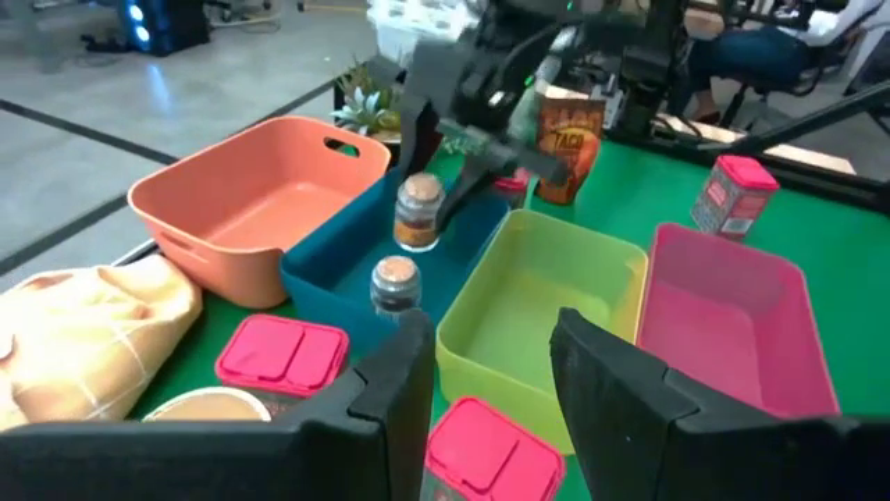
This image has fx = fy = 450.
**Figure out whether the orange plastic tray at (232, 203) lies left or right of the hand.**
left

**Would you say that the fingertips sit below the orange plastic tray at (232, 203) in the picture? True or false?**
True.

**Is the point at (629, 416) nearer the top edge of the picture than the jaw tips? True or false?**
False.

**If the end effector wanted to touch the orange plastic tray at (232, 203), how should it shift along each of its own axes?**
Left: 23.5 centimetres / down: 5.3 centimetres / forward: 35.7 centimetres.

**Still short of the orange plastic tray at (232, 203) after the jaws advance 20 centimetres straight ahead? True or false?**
True.

